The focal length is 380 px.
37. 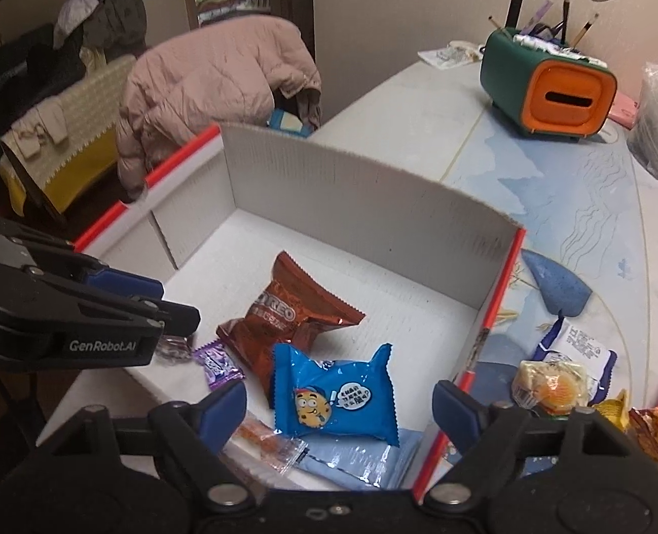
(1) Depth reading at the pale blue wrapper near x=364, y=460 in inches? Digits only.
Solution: 8.8
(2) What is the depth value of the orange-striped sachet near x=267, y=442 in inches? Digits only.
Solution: 9.3
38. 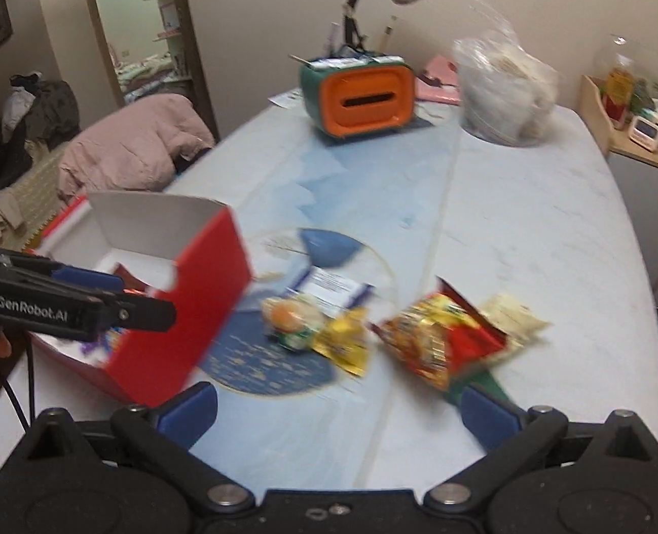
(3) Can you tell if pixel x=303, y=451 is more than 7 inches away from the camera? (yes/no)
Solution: Yes
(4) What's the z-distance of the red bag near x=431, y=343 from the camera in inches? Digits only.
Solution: 11.6
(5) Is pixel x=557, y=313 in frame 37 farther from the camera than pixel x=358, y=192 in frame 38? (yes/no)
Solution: No
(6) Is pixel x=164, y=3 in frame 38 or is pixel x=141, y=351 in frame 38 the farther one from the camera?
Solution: pixel x=164, y=3 in frame 38
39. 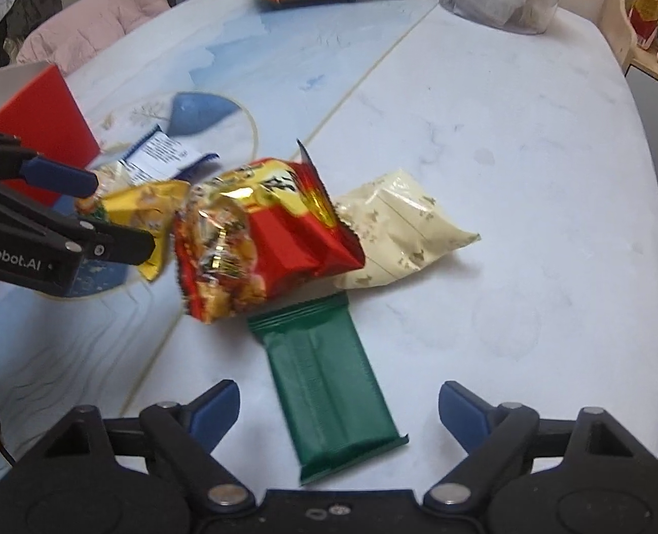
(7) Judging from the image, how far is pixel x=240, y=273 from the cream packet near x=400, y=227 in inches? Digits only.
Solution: 3.4
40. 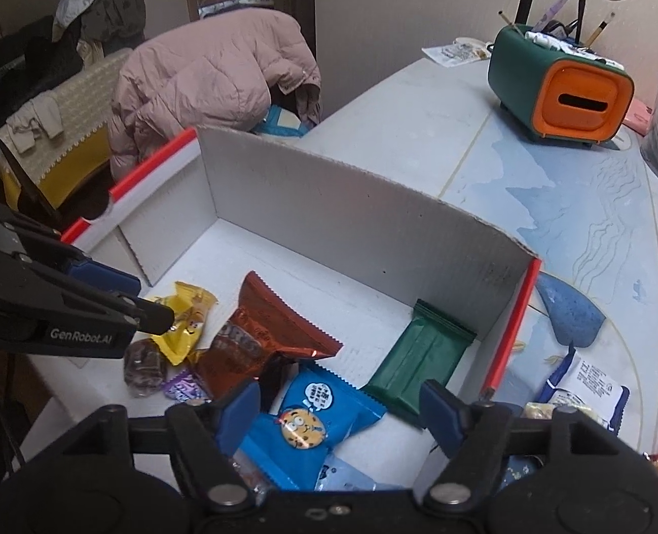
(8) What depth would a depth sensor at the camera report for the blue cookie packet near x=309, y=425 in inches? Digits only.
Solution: 8.0
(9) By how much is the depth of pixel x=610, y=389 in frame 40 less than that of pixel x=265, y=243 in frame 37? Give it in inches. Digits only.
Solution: 5.6
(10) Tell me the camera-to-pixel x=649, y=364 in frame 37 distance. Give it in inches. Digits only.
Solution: 10.6
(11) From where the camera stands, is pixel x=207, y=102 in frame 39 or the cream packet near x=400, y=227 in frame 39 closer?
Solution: cream packet near x=400, y=227 in frame 39
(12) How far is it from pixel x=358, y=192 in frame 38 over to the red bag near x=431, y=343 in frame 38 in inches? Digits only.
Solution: 12.5
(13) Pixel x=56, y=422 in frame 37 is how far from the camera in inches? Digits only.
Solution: 9.9
